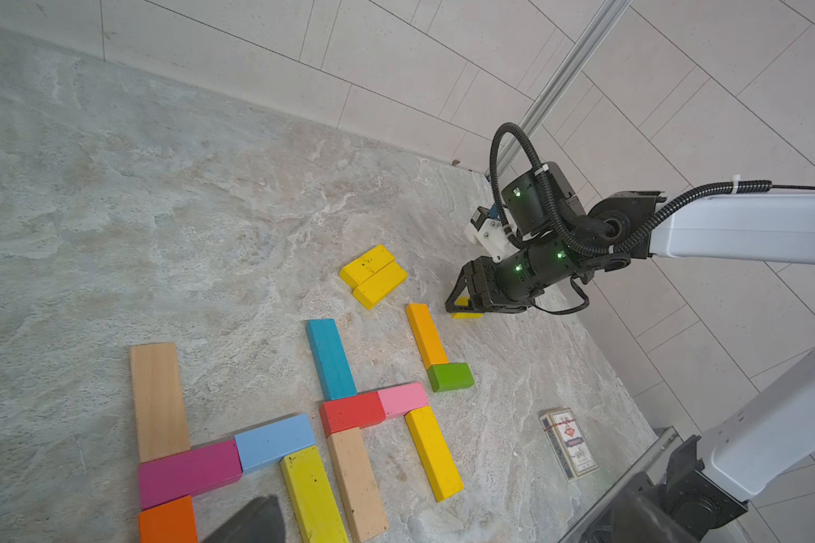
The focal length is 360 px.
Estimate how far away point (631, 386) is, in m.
0.794
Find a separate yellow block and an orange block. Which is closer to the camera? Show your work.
Separate yellow block: pixel (423, 326), depth ~ 47.7 cm
Orange block: pixel (167, 527), depth ~ 23.4 cm
Compare the depths: 23.4 < 47.7
Answer: orange block
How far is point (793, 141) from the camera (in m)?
0.586
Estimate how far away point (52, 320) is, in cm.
26.8
